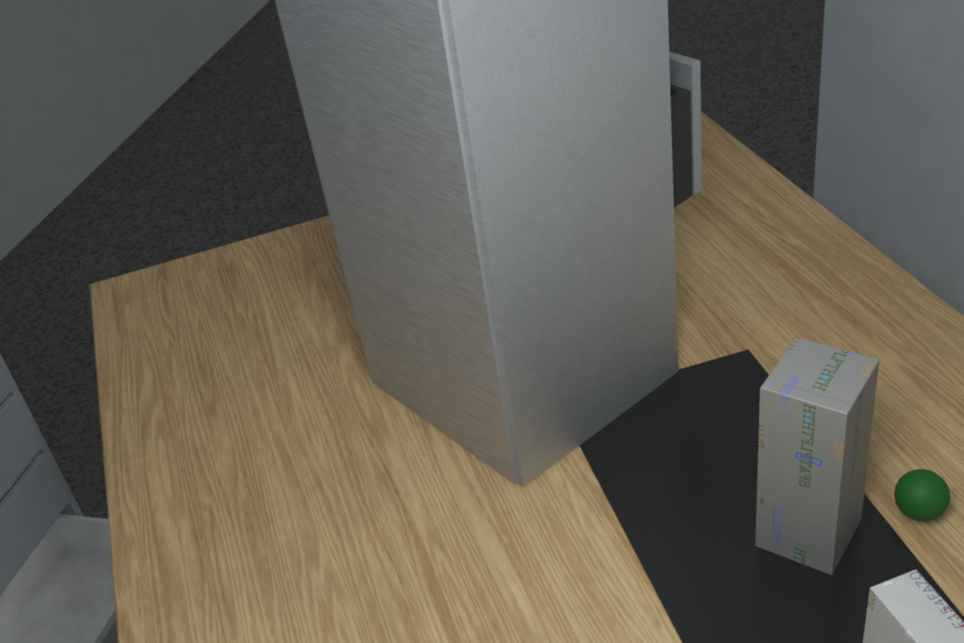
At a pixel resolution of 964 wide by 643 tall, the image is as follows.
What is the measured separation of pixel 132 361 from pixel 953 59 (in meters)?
1.116

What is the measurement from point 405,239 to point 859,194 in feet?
3.244

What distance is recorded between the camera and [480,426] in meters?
1.054

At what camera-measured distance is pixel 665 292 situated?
108.6cm

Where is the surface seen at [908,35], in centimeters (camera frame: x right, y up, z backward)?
(58.4, 39.1, -147.1)

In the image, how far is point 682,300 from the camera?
1.266m

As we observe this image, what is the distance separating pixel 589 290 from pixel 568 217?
0.090m

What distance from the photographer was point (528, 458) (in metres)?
1.040

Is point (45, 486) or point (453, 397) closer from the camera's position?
point (453, 397)

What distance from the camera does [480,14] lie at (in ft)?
2.579

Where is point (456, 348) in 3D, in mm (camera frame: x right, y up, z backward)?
(-24, -26, -1012)

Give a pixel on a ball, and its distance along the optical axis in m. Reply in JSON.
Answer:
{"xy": [922, 495], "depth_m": 0.933}

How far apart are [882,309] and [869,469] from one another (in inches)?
10.03

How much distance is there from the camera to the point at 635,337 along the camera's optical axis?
1082 mm

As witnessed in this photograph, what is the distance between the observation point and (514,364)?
0.970m

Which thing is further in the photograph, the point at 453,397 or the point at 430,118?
the point at 453,397

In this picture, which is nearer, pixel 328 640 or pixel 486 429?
pixel 328 640

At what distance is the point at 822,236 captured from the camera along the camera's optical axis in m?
1.332
